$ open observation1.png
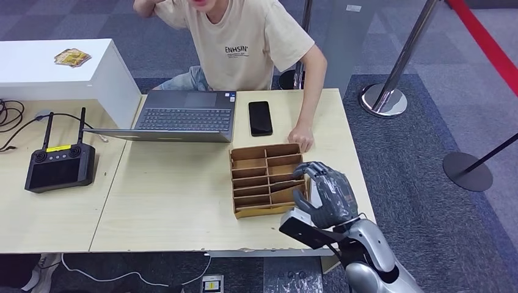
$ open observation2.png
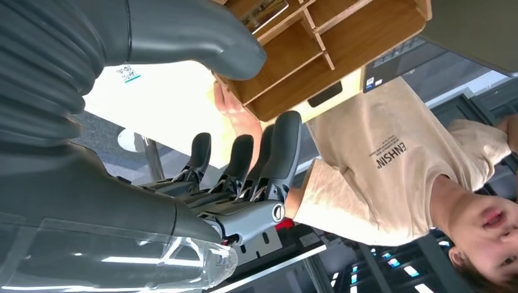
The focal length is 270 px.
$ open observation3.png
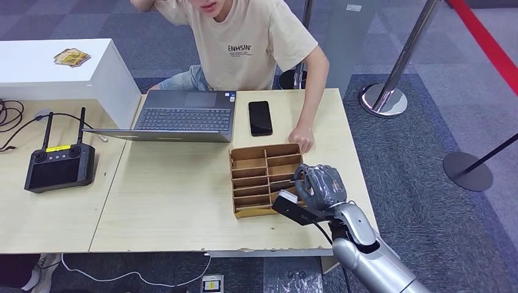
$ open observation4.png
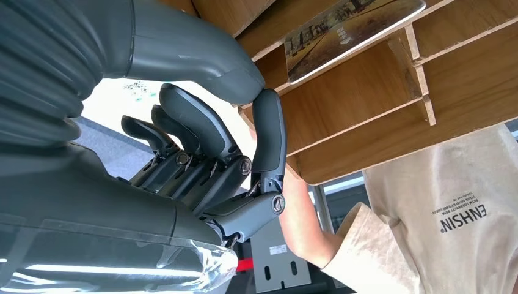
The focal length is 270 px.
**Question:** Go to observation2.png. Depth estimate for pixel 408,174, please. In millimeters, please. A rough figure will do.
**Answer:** 537 mm

